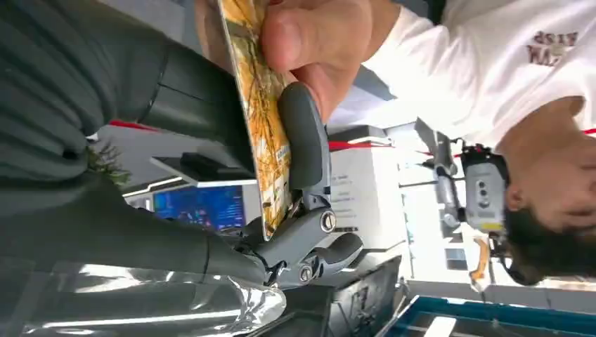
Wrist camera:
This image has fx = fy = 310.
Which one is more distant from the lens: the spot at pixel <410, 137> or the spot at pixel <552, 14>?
The spot at pixel <410, 137>.

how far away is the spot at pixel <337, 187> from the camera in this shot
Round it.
~5.65 metres.

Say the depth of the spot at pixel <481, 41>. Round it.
~0.53 metres.

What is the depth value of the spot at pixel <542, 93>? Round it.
~0.54 metres.

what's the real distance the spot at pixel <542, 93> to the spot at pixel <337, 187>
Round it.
~5.14 metres.

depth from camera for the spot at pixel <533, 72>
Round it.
~0.52 metres.

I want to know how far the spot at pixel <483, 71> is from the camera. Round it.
~0.53 metres.

